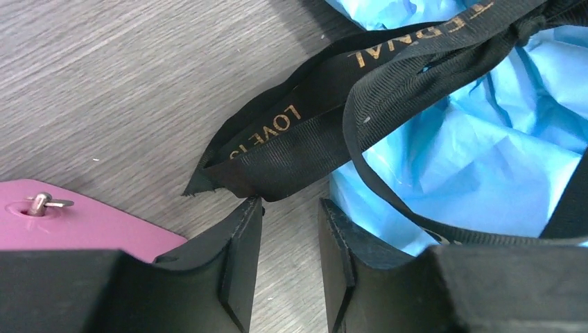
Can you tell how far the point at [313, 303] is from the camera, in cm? 19 centimetres
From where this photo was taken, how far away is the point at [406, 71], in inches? 4 inches
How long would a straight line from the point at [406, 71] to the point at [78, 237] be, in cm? 15 centimetres
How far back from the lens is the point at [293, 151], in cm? 13 centimetres
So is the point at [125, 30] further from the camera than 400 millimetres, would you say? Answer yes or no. no
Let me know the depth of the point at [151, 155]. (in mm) 176 millimetres
